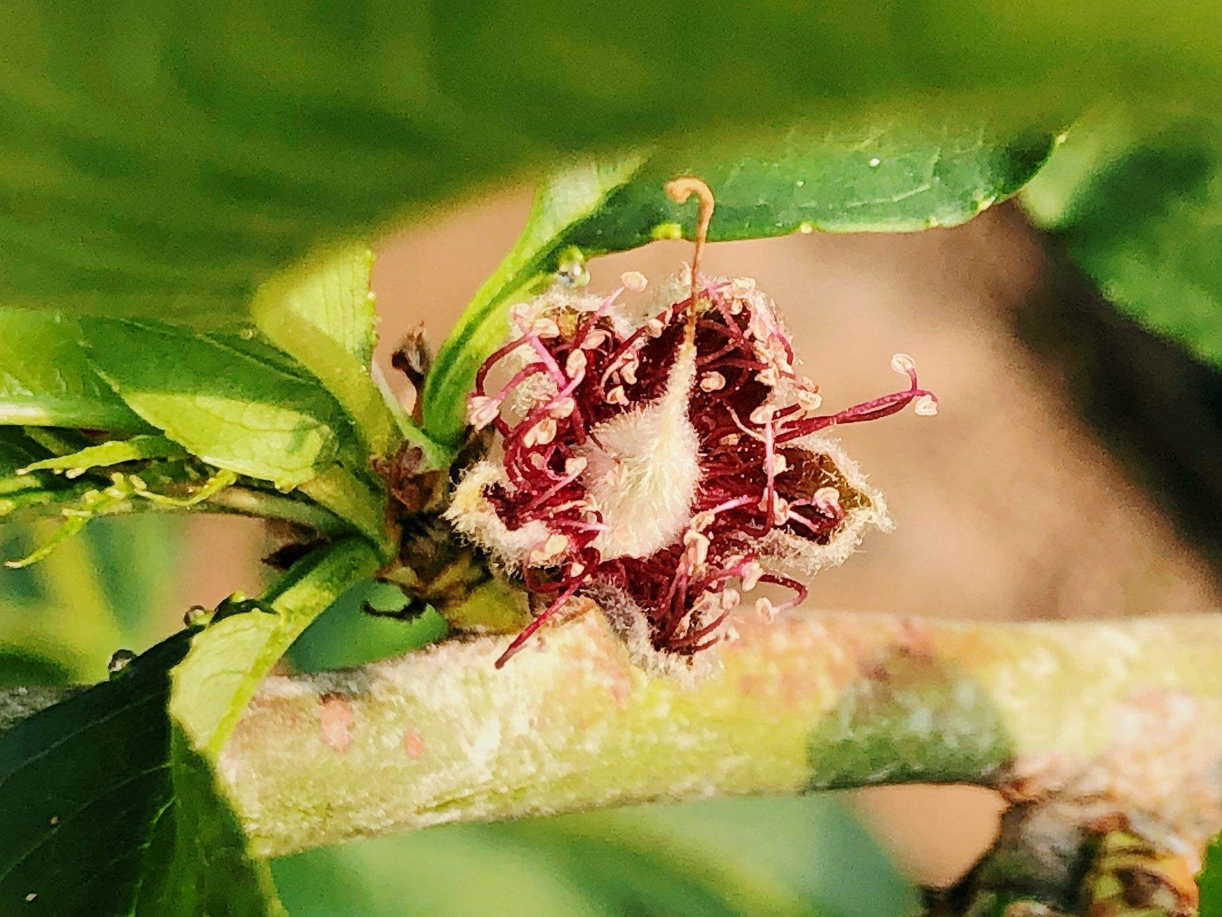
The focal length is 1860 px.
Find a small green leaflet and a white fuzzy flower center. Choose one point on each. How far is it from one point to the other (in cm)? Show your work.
Small green leaflet: at (242, 411), depth ≈ 6.5 cm
White fuzzy flower center: at (646, 471), depth ≈ 7.3 cm
Offset across the image ≈ 1.4 cm
Depth offset = 7.3 − 6.5 = 0.8 cm
Distance = √(offset across the image² + depth offset²) = √(1.4² + 0.8²) = 1.6 cm
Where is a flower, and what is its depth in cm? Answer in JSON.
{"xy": [660, 459], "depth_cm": 7.3}
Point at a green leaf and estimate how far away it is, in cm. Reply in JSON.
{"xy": [745, 212], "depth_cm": 7.5}
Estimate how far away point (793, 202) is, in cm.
7.6
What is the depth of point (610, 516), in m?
0.074
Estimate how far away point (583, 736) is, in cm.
7.7
